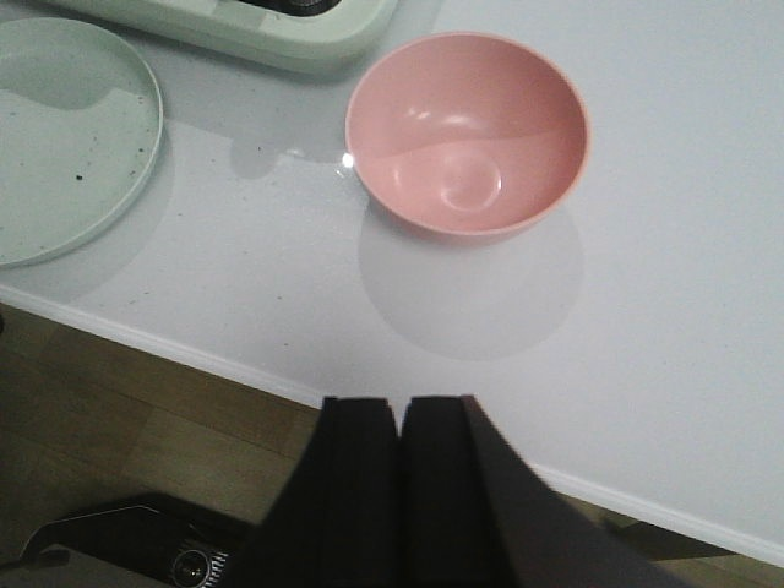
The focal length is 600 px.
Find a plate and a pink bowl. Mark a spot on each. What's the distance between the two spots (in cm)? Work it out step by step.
Plate: at (80, 94), depth: about 40.5 cm
Pink bowl: at (467, 129), depth: about 38.0 cm
Difference in the image plane: about 25.6 cm
Depth difference = 40.5 - 38.0 = 2.5 cm
Distance = sqrt(difference in the image plane^2 + depth difference^2) = sqrt(25.6^2 + 2.5^2) = 25.7 cm
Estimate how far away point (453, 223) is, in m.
0.370
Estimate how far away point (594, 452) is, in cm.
32.6
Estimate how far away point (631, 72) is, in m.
0.422
